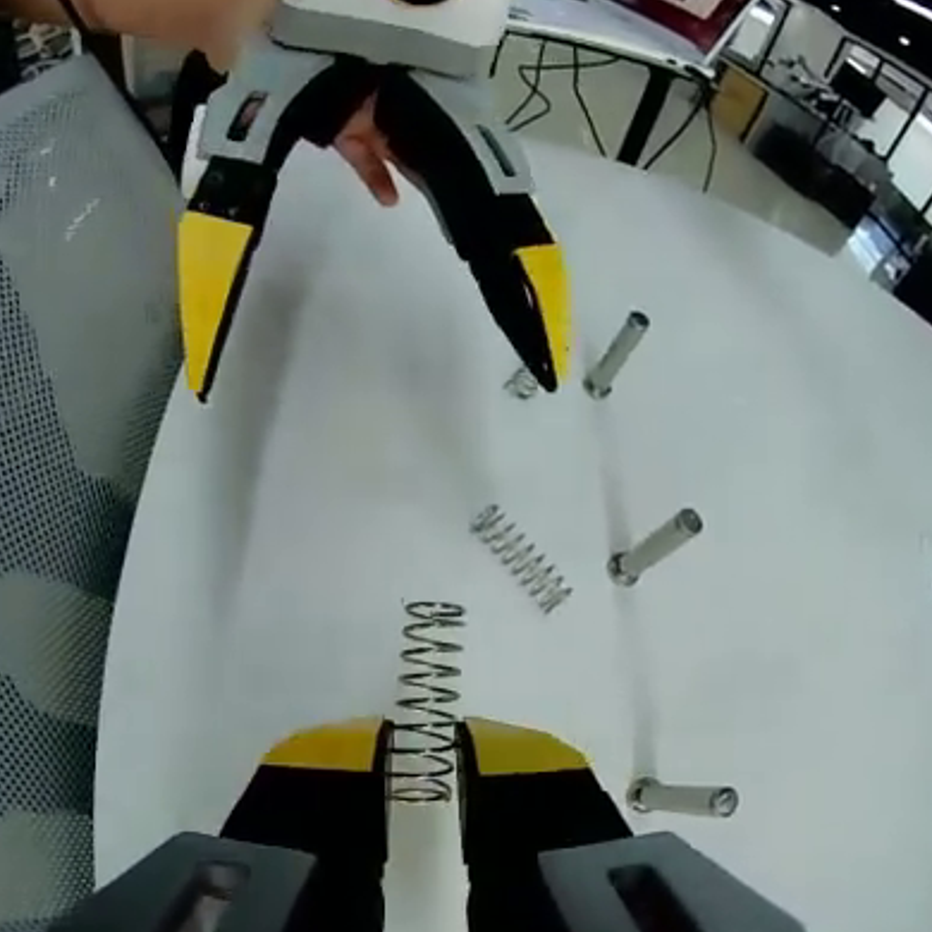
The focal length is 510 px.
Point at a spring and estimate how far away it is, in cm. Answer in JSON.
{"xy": [493, 529], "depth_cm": 23.1}
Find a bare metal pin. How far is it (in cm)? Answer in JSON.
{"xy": [684, 524], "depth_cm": 17.2}
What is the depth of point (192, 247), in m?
0.12
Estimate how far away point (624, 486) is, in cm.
25.4
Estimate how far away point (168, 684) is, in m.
0.18
